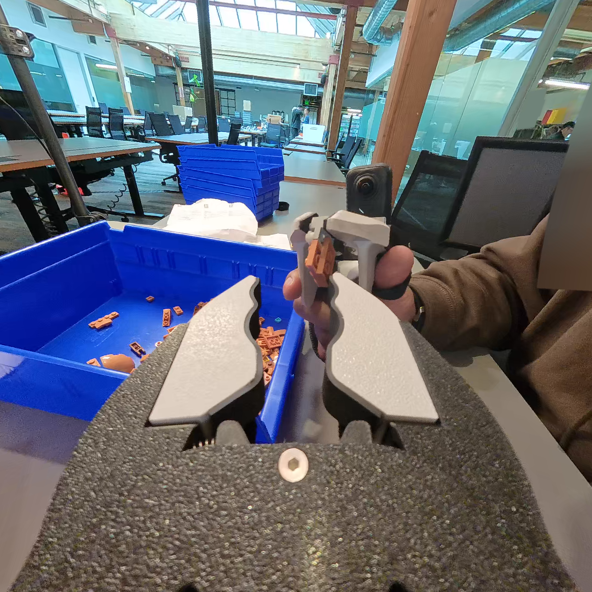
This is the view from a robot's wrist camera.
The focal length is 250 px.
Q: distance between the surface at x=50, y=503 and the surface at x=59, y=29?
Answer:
8.278 m.
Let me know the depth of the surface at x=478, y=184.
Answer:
0.719 m.
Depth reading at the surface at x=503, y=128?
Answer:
2.298 m.
